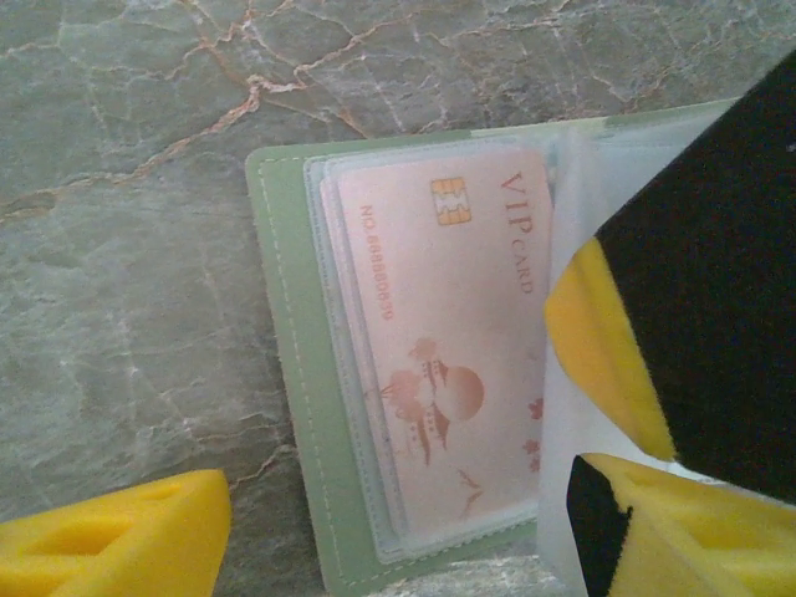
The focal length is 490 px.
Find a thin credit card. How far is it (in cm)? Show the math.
Location: (445, 236)
Edges: (429, 157), (491, 524)
Apparent size = sqrt((491 - 429)^2 + (524 - 157)^2) = 372 px
True size ≈ 9.2 cm
Distance from the camera = focal length * true size / apparent size = 490 * 9.2 / 372 = 12.1 cm
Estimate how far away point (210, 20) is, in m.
0.12
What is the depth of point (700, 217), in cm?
5.9
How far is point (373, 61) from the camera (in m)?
0.13
